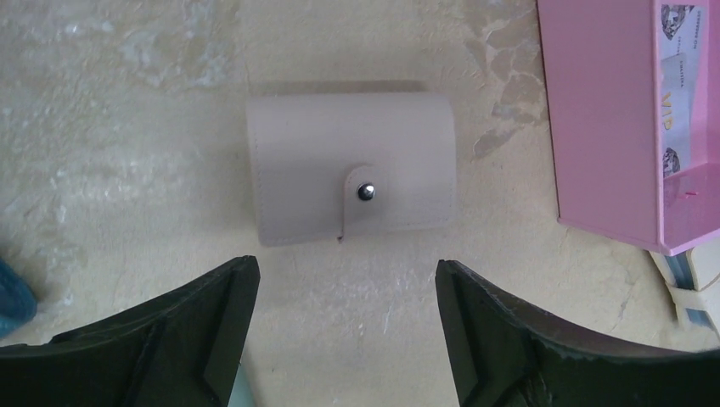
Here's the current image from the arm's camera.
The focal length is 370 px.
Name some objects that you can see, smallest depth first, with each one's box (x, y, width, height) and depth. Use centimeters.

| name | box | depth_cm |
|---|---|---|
| blue object | [0, 259, 37, 78] | 16.5 |
| beige leather wallet | [246, 92, 210, 154] | 17.5 |
| pink box | [537, 0, 183, 255] | 19.4 |
| printed paper | [658, 5, 48, 171] | 25.4 |
| white and blue object | [651, 239, 69, 97] | 26.8 |
| blue object | [666, 252, 46, 75] | 27.7 |

